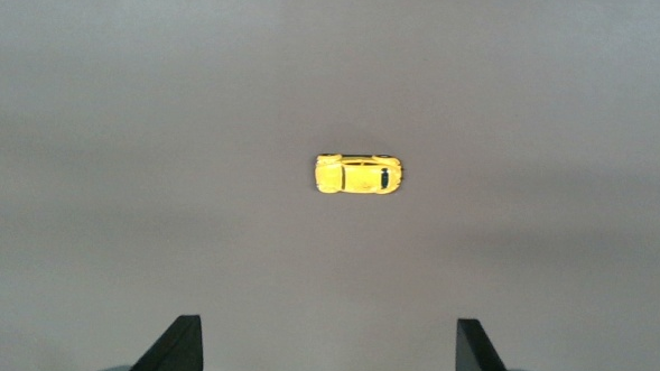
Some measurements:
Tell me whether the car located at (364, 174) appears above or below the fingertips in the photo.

The car located at (364, 174) appears above the fingertips in the photo.

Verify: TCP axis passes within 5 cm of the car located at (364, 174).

yes

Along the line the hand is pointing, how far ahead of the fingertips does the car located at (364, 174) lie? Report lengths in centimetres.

35.5 cm ahead.

